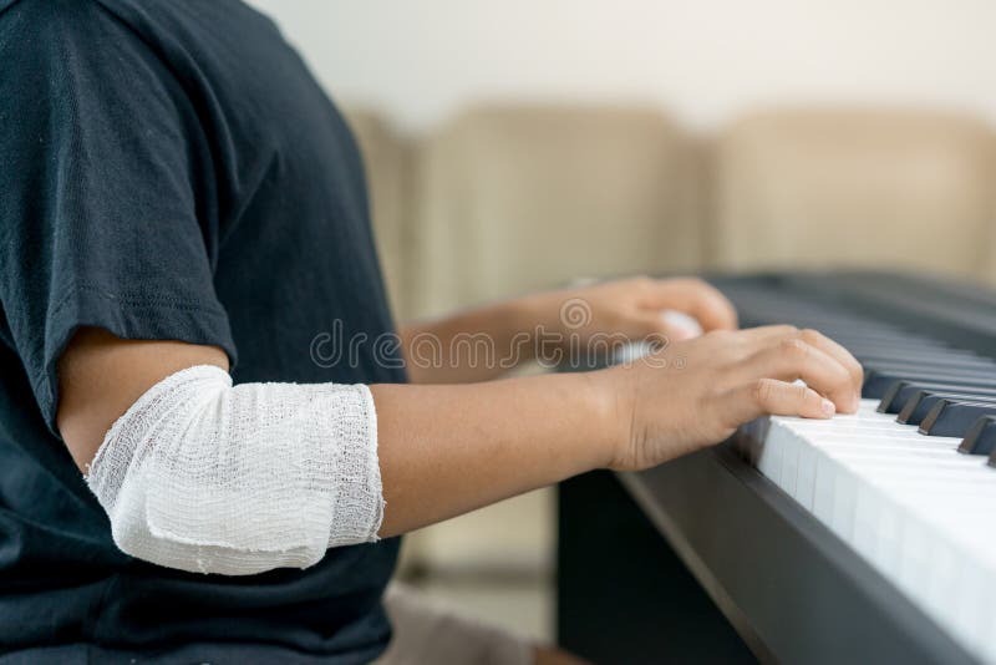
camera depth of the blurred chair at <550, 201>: 2.5 m.
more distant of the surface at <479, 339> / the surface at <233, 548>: The surface at <479, 339>.
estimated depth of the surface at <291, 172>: 1.3 m.
